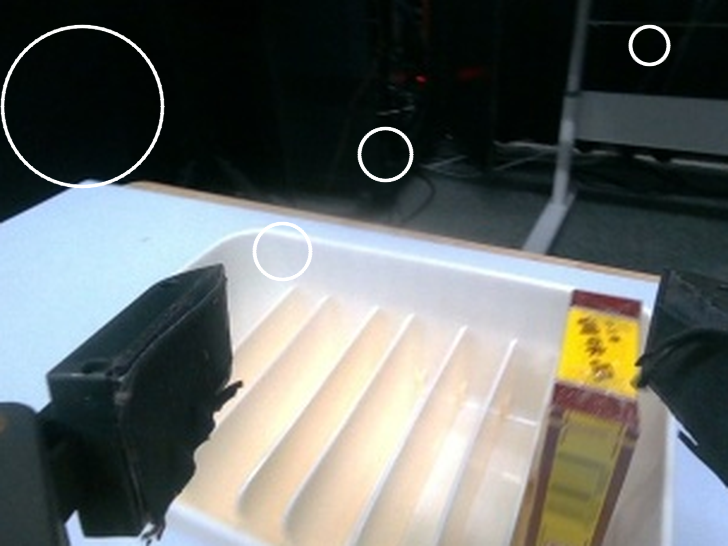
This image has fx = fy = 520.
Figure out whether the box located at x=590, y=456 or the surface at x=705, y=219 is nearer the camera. It looks like the box located at x=590, y=456 is nearer.
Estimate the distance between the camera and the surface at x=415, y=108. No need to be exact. Estimated at 2.0 metres.
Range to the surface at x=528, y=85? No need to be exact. I'd say 1.9 metres.
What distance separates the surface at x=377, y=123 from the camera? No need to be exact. Depth: 1.7 metres.
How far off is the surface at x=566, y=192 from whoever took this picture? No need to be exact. 1.7 metres, roughly.
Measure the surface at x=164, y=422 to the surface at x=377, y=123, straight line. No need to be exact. Close to 1.7 metres.
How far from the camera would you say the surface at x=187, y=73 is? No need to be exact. Depth: 1.5 metres.
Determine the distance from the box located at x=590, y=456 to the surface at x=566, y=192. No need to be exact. The distance is about 1.7 metres.
